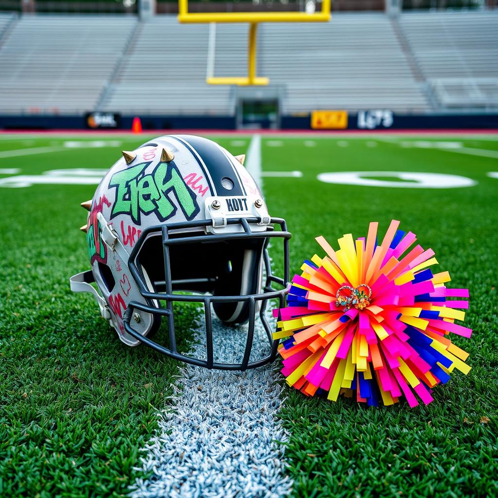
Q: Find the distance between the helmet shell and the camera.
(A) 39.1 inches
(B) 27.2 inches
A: A
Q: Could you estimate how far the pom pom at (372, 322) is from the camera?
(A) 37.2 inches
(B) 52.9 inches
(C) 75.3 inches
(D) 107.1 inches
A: A
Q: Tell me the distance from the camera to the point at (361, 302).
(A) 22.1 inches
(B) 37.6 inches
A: B
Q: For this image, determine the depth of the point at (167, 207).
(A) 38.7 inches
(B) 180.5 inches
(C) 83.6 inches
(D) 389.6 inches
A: A
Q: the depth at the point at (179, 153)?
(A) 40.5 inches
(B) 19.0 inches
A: A
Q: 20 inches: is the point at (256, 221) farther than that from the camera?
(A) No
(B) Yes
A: B
